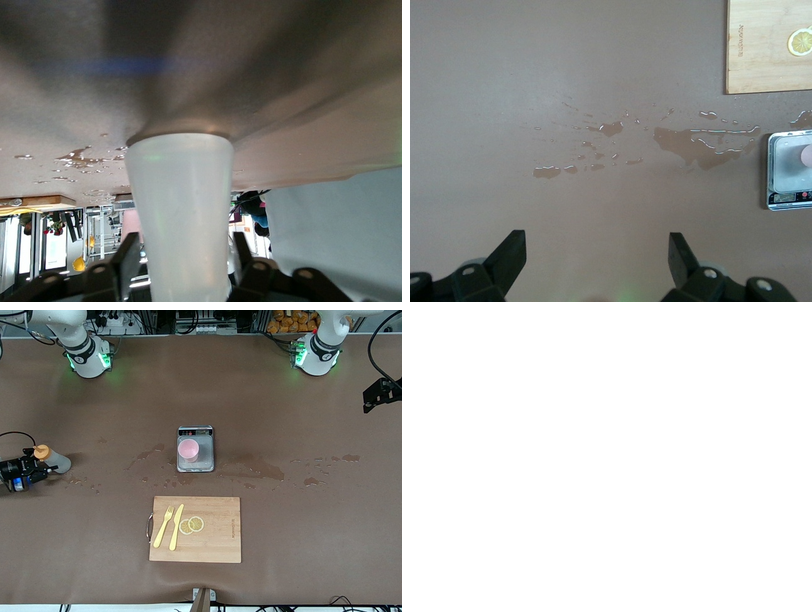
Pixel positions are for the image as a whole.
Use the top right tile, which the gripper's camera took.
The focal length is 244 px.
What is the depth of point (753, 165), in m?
0.63
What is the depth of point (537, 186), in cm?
65.0
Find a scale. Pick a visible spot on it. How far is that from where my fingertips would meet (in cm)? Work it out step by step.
Where the fingertips would meet: at (597, 245), depth ≈ 16.4 cm
Scale: at (787, 170), depth ≈ 59.1 cm
Ahead = object depth − fingertip depth = 59.1 − 16.4 = 42.7 cm
Right of the fingertips ≈ 43.7 cm
Down from the fingertips ≈ -2.0 cm
Straight-line distance = √(ahead² + right² + down²) = √(42.7² + 43.7² + (-2.0)²) = 61.1 cm
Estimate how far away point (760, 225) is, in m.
0.66
